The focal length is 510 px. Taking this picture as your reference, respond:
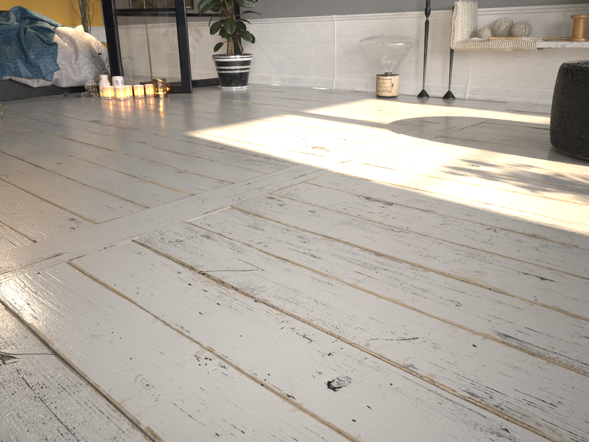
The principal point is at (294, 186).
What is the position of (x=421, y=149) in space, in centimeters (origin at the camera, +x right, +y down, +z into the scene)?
(52, -15, 210)

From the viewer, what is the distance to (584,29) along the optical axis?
280 cm

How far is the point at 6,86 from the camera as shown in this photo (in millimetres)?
3997

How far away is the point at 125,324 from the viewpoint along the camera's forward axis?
0.87 m

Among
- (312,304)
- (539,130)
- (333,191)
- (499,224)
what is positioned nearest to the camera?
(312,304)

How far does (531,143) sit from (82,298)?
1.88 m

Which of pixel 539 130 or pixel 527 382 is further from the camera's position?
pixel 539 130

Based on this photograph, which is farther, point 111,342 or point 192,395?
point 111,342

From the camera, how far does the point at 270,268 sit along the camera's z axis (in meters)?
1.06

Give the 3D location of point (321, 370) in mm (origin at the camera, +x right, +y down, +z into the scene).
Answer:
(39, 268, 741)

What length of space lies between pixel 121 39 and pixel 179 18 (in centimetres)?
50

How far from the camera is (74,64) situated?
168 inches

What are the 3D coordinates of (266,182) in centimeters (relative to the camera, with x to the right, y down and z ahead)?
(-9, -1, 168)

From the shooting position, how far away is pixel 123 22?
4.00 metres

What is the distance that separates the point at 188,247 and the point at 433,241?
0.57 meters

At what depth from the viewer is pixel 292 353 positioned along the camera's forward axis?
782 mm

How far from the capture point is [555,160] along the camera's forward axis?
1.88 m

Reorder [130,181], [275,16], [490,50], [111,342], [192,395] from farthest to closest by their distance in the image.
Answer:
[275,16] > [490,50] > [130,181] > [111,342] > [192,395]

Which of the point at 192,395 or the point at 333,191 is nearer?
the point at 192,395

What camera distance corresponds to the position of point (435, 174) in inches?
68.1

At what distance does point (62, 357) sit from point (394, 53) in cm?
310

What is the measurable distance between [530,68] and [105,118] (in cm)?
268

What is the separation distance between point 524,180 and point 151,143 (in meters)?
1.56
